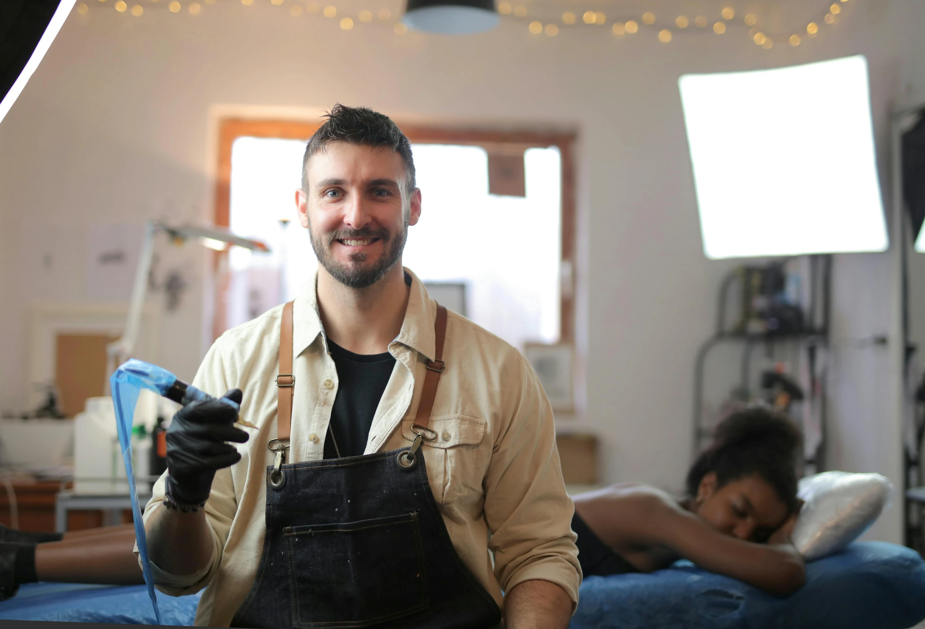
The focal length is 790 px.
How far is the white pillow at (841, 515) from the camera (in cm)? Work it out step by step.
Opposite edges: (798, 491), (892, 491)
Actual size ≈ 26.8 cm
Apparent size = 892 - 798 = 94 px
Distance from the camera = focal length * actual size / apparent size = 790 * 26.8 / 94 = 225.2 cm
